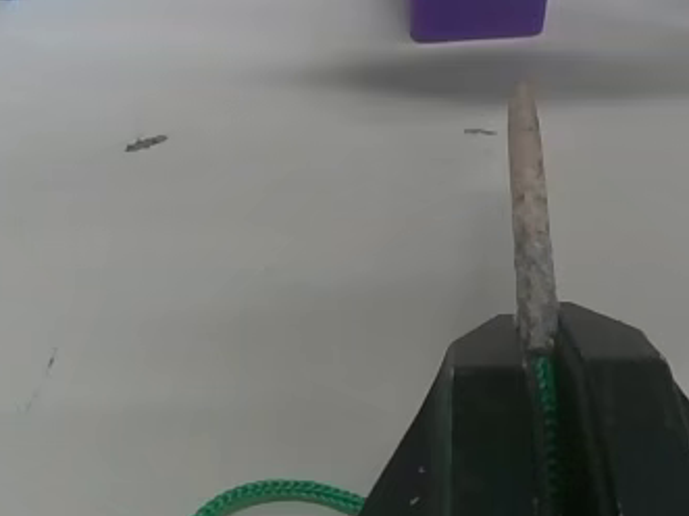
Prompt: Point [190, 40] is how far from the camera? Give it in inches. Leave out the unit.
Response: 7.3

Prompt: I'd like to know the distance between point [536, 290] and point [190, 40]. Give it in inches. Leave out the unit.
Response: 4.6

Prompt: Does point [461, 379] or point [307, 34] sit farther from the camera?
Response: point [307, 34]

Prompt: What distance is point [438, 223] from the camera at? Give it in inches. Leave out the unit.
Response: 5.8

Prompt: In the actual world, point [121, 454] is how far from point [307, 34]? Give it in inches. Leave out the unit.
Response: 3.9

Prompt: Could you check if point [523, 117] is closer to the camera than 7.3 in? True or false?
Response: True.

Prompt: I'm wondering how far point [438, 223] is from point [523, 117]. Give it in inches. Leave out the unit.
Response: 1.1

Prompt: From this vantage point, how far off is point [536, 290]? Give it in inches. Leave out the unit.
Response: 3.7

